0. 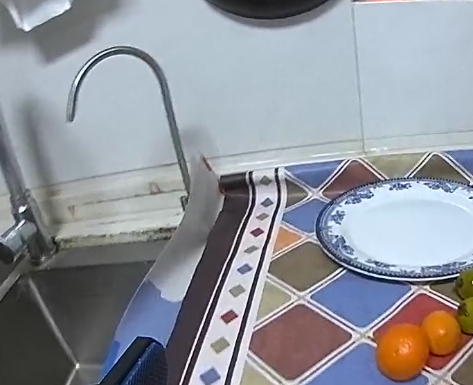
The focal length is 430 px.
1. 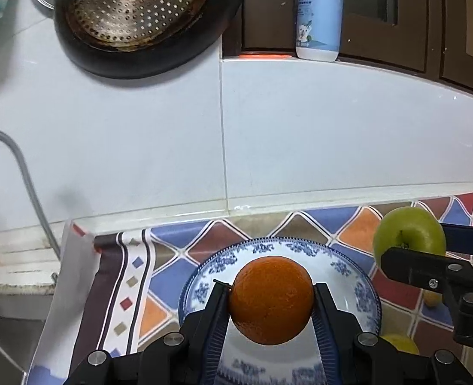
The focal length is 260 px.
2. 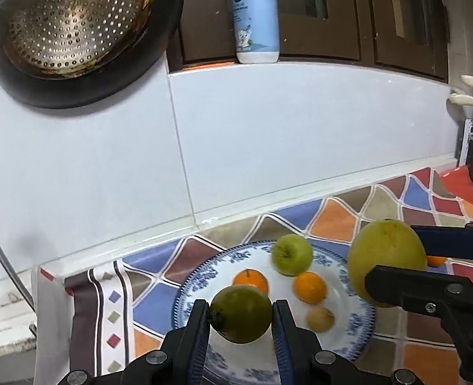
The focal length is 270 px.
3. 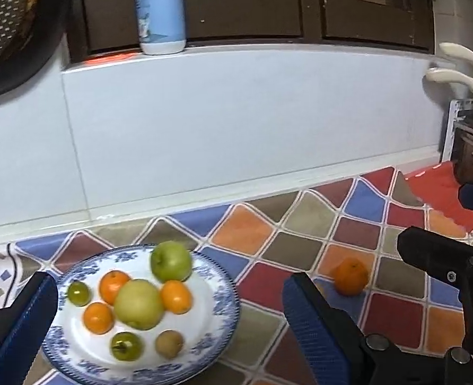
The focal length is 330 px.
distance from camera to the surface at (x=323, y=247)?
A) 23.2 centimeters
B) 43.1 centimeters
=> B
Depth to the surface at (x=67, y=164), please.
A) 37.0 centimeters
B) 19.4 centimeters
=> A
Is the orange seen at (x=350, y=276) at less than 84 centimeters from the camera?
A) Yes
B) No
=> A
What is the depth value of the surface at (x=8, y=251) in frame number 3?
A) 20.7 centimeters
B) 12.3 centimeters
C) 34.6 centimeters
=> C
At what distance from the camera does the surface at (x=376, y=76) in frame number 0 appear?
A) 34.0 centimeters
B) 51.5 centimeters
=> B
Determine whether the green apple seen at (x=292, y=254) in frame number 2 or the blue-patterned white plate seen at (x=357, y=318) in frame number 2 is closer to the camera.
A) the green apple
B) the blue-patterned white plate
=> B
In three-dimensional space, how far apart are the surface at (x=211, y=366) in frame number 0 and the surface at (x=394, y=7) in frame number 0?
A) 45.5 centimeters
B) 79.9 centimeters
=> A
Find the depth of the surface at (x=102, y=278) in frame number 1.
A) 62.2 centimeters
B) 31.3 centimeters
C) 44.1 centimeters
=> B
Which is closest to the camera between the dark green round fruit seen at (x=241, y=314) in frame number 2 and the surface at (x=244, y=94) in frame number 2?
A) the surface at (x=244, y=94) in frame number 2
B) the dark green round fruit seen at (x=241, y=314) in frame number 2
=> B
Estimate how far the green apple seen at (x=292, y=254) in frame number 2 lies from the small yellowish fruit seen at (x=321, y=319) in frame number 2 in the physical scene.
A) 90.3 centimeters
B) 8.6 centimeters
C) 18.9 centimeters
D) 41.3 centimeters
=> B
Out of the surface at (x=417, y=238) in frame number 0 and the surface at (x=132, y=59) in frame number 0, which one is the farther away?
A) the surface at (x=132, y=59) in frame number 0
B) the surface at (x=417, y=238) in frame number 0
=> A
